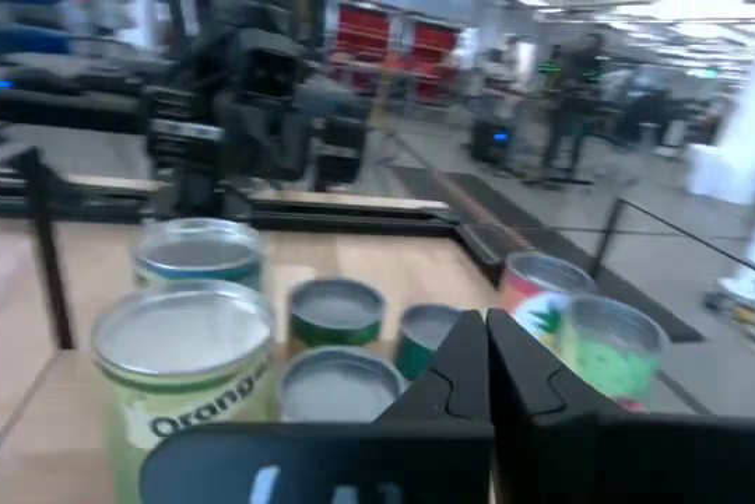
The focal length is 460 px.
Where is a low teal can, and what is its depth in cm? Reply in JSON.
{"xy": [189, 249], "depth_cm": 24.8}
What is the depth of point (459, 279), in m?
0.59
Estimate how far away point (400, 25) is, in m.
4.21
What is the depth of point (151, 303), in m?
0.20
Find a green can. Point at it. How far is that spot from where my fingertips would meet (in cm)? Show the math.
Where the fingertips would meet: at (477, 332), depth ≈ 10.9 cm
Green can: at (337, 305), depth ≈ 31.9 cm
Forward = object depth - fingertip depth = 31.9 - 10.9 = 21.0 cm
Right of the fingertips ≈ -7.8 cm
Down from the fingertips ≈ 1.7 cm
Distance = √(forward² + right² + down²) = √(21.0² + (-7.8)² + 1.7²) = 22.5 cm
